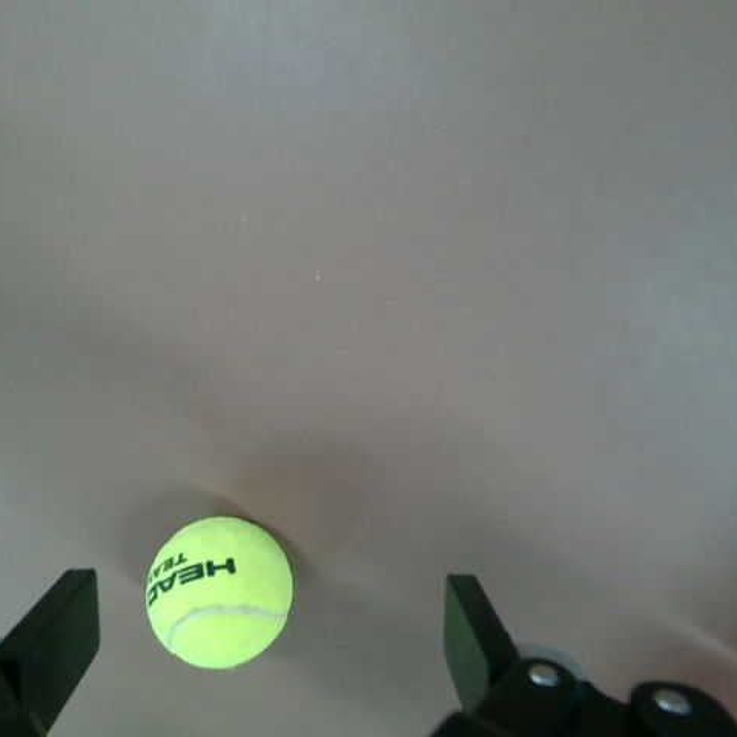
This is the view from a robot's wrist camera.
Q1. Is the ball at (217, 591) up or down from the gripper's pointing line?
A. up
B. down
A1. B

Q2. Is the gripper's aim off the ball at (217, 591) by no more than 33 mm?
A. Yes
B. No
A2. B

